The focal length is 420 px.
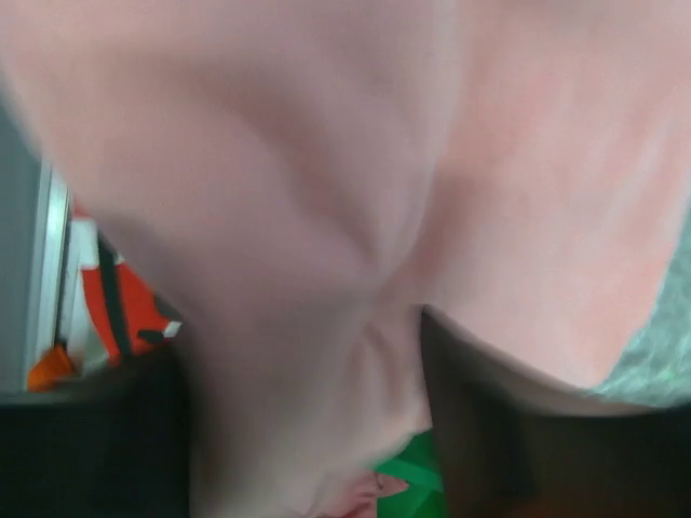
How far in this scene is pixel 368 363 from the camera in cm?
16.1

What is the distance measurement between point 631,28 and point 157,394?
0.218 meters

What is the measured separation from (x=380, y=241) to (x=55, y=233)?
0.608 ft

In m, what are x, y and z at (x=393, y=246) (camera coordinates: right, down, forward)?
(0.019, -0.006, 0.163)

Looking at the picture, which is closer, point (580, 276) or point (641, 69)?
point (641, 69)

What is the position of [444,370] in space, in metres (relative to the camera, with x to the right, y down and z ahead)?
(0.025, 0.028, 0.107)

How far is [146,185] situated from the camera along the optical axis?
0.130 meters

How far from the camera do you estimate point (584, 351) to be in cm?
22.2

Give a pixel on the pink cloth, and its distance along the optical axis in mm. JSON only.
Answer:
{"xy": [356, 162], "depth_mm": 149}

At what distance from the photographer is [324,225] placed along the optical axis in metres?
0.148

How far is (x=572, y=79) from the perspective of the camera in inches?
6.89

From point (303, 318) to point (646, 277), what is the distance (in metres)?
0.197

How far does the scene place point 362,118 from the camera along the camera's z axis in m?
0.147

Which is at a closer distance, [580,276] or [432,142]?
[432,142]

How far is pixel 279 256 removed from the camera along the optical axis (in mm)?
142

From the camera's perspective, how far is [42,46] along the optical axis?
4.77 inches

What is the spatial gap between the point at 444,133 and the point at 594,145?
0.079 meters

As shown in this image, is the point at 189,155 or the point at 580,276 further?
the point at 580,276
